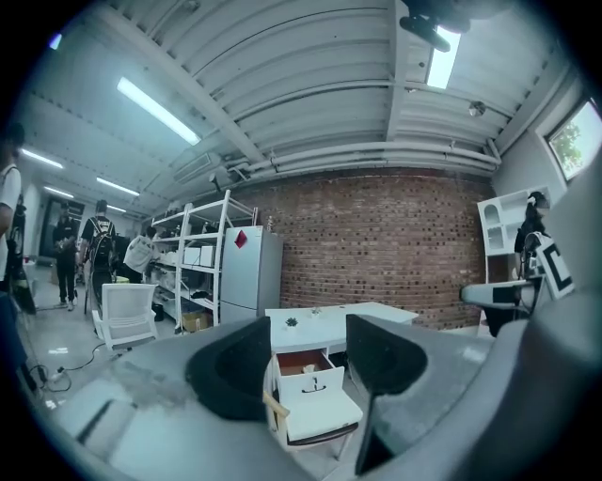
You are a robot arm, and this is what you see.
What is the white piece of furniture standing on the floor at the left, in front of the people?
A white chair

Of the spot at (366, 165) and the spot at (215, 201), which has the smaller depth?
Looks like the spot at (366, 165).

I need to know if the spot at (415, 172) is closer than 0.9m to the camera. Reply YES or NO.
NO

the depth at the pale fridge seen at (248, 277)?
The camera is 1.31m from the pale fridge seen at (248, 277).

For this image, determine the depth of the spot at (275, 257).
About 1.61m from the camera.

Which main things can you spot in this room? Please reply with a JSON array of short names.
["fridge", "shelving unit", "chair", "table", "open drawer", "brick wall", "ceiling lights", "window", "people", "gripper jaws"]

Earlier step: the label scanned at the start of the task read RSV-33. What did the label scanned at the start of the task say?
The label scanned at the start read RSV-33.

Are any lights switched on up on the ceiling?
Yes, several long ceiling lights are glowing.

